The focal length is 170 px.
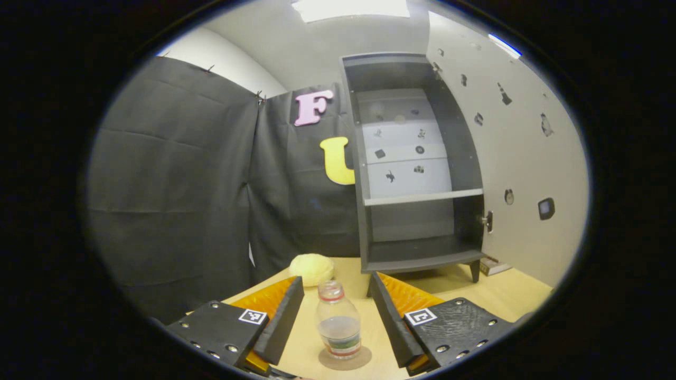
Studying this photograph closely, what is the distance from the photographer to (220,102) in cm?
82.2

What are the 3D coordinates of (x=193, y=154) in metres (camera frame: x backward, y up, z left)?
(-0.670, 0.233, 0.796)

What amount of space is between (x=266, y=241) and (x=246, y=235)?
144 millimetres

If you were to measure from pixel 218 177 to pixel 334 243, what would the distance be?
0.82 m

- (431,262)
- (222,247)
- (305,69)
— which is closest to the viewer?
(431,262)

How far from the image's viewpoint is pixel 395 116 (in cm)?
71.5

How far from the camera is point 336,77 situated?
7.415 ft

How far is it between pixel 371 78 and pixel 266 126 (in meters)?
0.82

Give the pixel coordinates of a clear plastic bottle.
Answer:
(338,322)

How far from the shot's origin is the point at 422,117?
0.67 m

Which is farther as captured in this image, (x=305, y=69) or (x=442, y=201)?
(x=305, y=69)

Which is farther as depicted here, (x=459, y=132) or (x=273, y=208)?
(x=273, y=208)

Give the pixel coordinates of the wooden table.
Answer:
[501,290]

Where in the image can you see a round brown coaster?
[345, 359]

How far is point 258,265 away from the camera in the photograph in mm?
956

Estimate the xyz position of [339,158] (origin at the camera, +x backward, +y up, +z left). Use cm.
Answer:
(-93.9, 21.3, -1.9)

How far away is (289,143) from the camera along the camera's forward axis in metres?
1.03

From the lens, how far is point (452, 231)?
0.61 m

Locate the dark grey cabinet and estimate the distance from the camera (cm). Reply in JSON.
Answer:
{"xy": [417, 163], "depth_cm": 67.4}

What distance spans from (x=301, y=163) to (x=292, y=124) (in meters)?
0.36

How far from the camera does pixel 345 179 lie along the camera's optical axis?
36.19 inches
